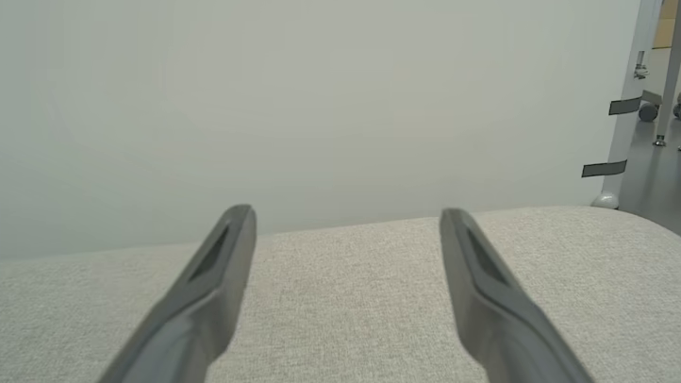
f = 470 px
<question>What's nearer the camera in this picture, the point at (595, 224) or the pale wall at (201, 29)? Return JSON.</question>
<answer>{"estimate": "point at (595, 224)"}</answer>
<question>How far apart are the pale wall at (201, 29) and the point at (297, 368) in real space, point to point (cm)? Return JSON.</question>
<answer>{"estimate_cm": 42}</answer>
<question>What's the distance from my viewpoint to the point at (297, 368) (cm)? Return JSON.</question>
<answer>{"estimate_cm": 27}</answer>
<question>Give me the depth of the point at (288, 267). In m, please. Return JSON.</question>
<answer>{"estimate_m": 0.37}</answer>
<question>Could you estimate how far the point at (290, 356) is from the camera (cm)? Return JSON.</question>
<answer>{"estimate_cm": 28}</answer>
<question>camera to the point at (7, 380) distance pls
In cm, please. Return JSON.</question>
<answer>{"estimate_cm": 27}</answer>
